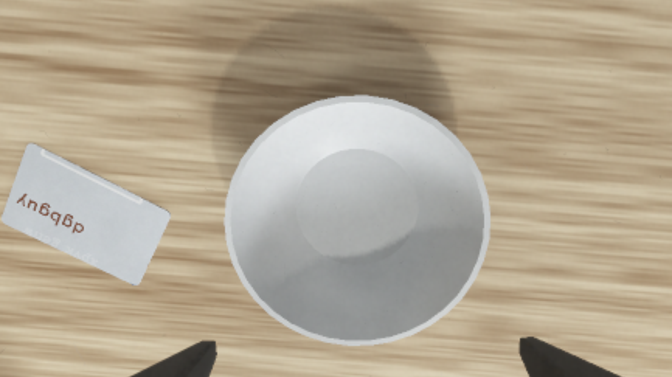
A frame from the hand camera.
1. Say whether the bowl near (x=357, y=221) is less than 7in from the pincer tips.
Yes
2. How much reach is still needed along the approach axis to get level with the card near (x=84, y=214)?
Approx. 4.8in
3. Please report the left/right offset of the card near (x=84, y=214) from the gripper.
Left 6.4in
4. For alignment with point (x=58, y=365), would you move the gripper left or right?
Left
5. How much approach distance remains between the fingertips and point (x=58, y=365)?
Approx. 4.9in
